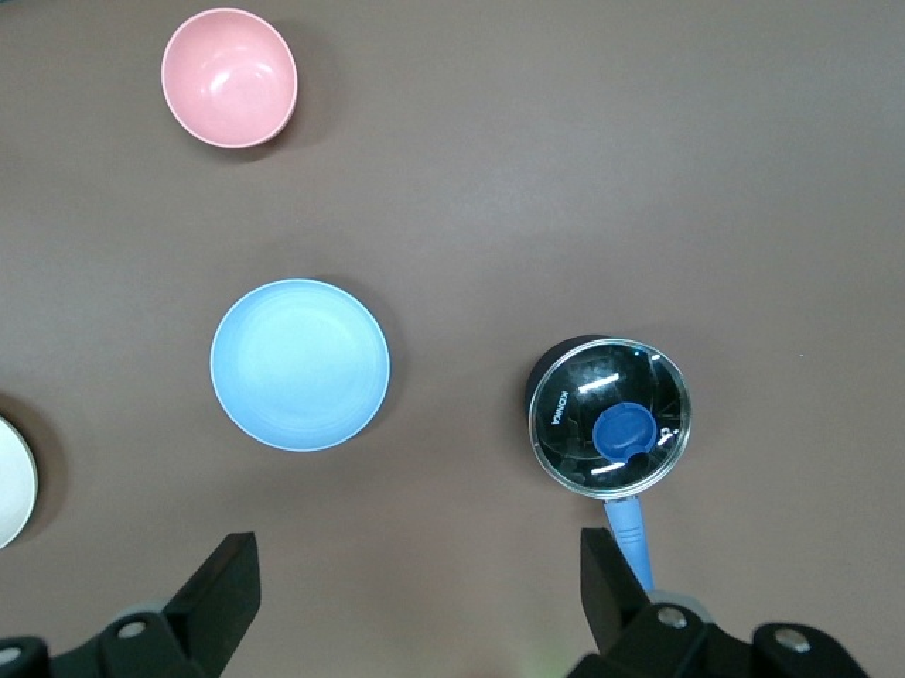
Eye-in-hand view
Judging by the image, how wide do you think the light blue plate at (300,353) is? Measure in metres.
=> 0.200 m.
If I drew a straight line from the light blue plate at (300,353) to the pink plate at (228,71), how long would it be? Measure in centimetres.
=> 31.5 cm.
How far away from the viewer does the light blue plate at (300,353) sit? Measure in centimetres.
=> 63.7 cm.
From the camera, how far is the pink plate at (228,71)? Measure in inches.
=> 22.8 in.
